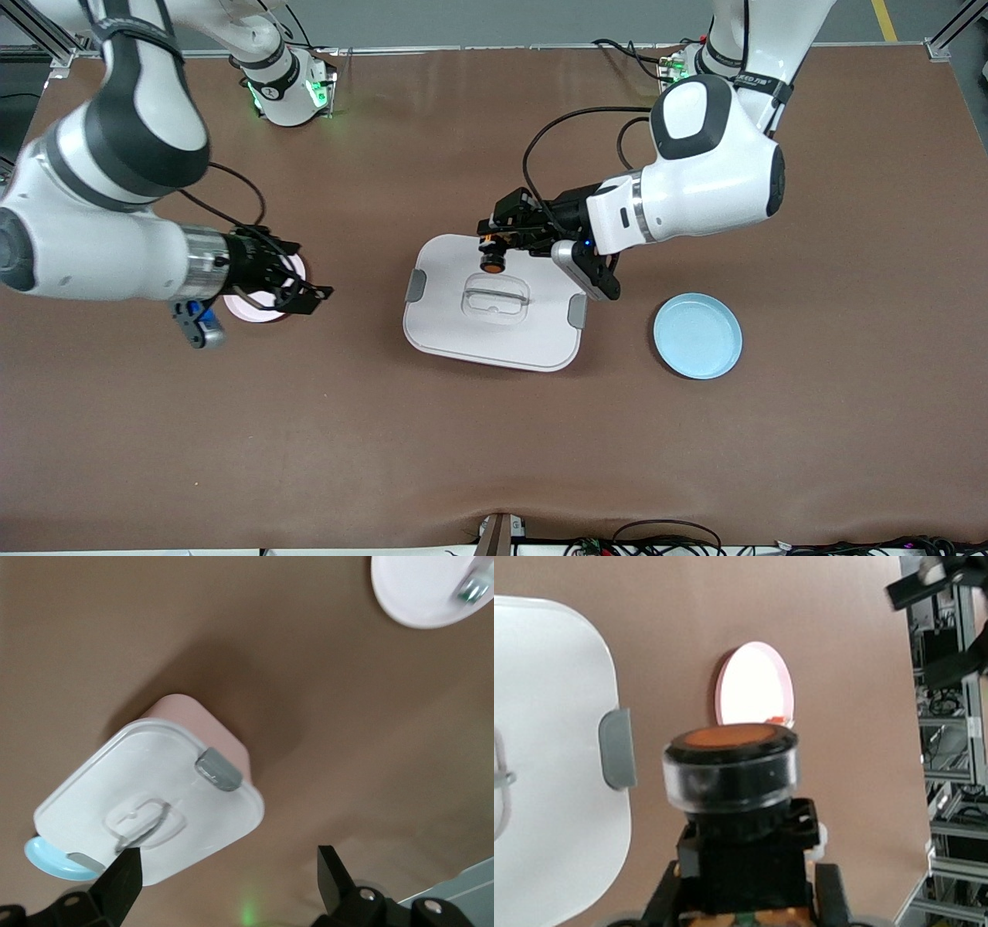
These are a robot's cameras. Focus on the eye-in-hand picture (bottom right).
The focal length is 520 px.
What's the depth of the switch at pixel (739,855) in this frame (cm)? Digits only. 13.2
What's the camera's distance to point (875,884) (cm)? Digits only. 116.4
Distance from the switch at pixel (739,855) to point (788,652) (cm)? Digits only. 77.1
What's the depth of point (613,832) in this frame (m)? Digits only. 0.432
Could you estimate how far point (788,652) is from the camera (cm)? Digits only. 87.7
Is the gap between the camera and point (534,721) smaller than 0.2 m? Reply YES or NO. NO
